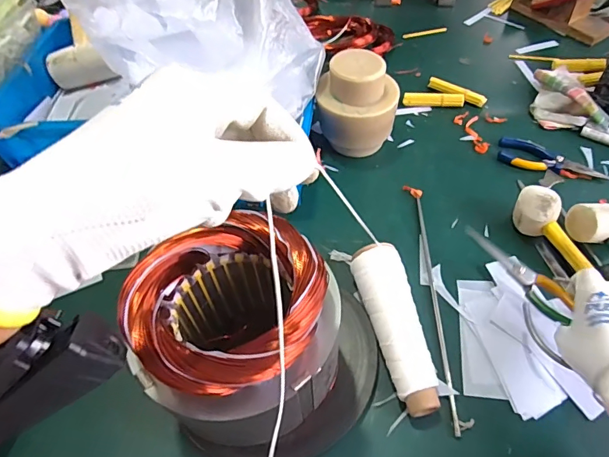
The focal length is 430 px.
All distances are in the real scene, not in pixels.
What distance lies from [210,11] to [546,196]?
41.9 centimetres

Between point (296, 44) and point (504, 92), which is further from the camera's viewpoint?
point (504, 92)

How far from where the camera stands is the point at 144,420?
42.2 cm

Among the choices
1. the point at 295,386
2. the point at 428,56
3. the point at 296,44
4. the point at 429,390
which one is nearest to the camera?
the point at 295,386

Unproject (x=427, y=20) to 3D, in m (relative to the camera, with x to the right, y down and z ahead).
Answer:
(0.261, -0.435, 0.871)

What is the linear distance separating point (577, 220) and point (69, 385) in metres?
0.50

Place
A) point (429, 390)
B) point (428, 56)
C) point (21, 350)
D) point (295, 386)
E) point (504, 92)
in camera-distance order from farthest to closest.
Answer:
point (428, 56) → point (504, 92) → point (429, 390) → point (295, 386) → point (21, 350)

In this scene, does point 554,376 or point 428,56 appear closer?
point 554,376

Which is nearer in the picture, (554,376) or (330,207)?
(554,376)

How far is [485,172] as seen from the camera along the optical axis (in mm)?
586

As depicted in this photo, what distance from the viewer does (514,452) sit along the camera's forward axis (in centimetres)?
37.0

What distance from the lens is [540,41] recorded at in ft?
2.63

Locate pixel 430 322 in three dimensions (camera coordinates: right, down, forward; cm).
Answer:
(14.0, 10.3, 45.8)

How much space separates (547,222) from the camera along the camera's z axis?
471mm

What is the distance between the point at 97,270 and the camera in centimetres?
19.9

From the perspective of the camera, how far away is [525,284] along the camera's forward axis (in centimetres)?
41.5

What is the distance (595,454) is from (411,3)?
0.90 meters

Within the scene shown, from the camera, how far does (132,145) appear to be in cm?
18.5

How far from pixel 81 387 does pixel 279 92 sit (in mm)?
408

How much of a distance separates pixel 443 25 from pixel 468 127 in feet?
1.13

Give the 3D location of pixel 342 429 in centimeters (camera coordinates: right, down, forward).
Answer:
(3.7, 18.4, 39.5)

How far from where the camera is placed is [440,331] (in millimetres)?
448

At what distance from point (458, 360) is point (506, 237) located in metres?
0.18
